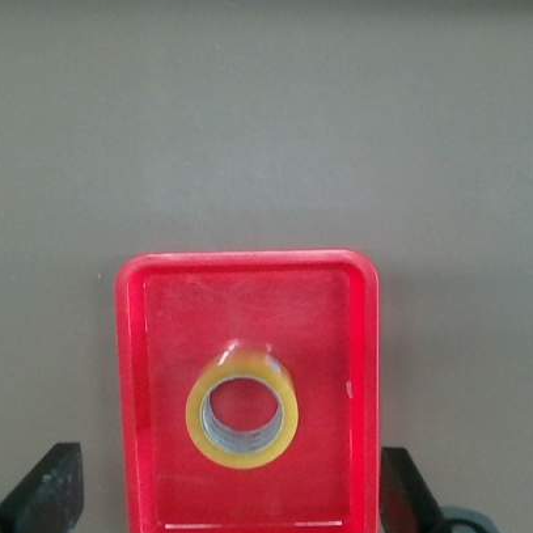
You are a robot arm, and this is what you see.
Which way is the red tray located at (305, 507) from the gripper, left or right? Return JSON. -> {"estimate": "right"}
